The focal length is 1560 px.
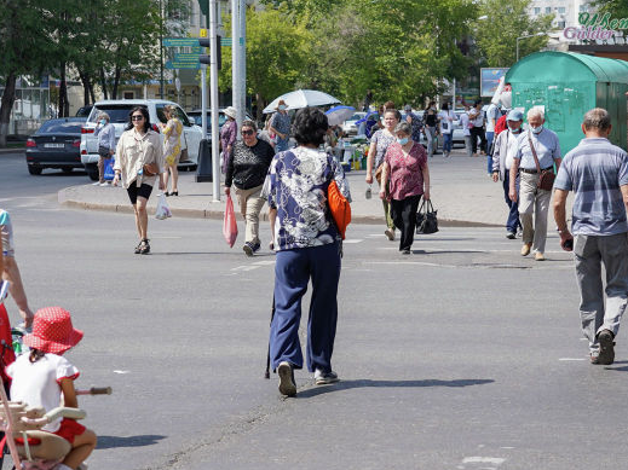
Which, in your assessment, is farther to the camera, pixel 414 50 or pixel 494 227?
pixel 414 50

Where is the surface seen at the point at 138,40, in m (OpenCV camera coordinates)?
(-8.10, -9.01, 71.89)

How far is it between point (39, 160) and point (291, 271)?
30.9m

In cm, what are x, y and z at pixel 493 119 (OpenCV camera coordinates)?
(499, -325, 4409)

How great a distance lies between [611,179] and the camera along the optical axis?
34.6 feet

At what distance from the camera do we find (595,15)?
67.5 meters

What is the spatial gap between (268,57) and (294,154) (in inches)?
2093

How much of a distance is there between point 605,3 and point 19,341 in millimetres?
65982

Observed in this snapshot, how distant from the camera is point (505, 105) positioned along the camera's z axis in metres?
38.7

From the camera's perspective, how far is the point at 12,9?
64871 mm

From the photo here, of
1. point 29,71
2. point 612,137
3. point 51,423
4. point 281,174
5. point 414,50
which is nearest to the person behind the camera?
point 51,423

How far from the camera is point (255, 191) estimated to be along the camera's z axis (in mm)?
18292

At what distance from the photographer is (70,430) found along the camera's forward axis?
19.7 feet

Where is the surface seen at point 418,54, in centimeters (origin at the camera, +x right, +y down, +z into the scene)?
(512, -890, 7769)

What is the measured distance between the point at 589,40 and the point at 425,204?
48321 millimetres

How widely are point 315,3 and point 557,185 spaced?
220ft

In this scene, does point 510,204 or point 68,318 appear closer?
point 68,318

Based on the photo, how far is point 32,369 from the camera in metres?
6.02

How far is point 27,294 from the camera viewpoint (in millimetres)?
13904

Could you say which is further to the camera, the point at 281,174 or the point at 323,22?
the point at 323,22

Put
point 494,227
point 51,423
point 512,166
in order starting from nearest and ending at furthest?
point 51,423 → point 512,166 → point 494,227

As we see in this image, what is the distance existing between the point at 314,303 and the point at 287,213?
57cm

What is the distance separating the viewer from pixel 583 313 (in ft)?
34.1
